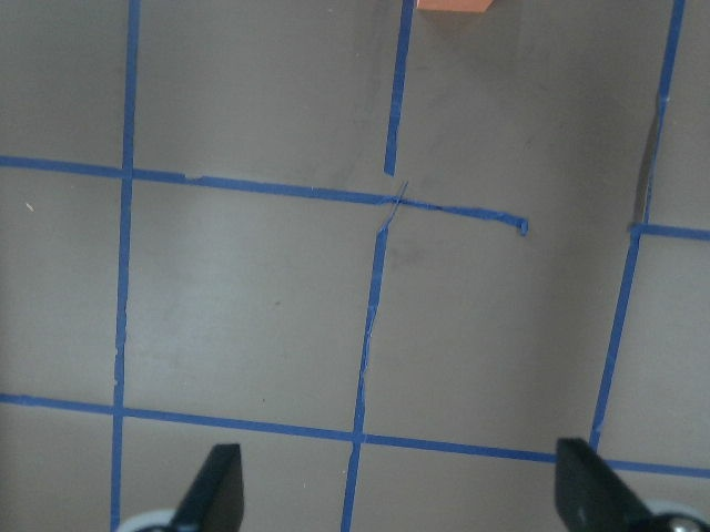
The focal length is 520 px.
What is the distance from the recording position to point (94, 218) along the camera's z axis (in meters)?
0.49

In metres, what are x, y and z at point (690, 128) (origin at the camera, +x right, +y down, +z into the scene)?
(0.303, -0.127, 0.465)

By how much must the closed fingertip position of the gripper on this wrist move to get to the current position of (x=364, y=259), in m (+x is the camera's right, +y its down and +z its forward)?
(-0.005, -0.065, 0.331)

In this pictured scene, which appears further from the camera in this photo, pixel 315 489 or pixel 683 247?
pixel 315 489

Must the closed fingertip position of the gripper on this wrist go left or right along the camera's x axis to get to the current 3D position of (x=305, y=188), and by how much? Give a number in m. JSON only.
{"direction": "left", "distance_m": 0.060}

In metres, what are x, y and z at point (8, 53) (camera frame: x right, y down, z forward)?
(-0.318, -0.196, 0.466)

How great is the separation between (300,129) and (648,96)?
315mm

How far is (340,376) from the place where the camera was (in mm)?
511

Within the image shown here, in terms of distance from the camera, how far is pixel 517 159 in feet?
1.55

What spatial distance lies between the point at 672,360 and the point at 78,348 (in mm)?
587

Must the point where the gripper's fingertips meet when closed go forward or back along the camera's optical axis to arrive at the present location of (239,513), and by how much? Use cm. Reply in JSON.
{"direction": "back", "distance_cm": 1.9}

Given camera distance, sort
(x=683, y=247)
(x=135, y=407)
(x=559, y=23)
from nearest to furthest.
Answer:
1. (x=559, y=23)
2. (x=683, y=247)
3. (x=135, y=407)

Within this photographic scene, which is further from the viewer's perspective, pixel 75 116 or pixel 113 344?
pixel 113 344

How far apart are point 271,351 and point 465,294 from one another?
19.8 cm

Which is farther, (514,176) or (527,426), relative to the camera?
(527,426)

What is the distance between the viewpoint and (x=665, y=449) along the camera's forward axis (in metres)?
0.52

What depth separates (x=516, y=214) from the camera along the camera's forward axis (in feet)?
1.58

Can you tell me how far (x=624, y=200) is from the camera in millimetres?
477

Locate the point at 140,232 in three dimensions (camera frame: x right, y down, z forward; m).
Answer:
(-0.206, -0.034, 0.491)

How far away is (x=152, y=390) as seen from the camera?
1.699ft

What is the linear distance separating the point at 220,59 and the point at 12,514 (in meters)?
0.52

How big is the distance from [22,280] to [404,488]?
1.421 feet

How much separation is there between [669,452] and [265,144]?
1.649 feet

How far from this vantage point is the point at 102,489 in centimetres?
53.7

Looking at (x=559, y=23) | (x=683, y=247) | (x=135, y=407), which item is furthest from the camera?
(x=135, y=407)

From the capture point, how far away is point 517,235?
0.48 metres

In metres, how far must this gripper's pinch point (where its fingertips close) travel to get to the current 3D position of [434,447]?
0.39
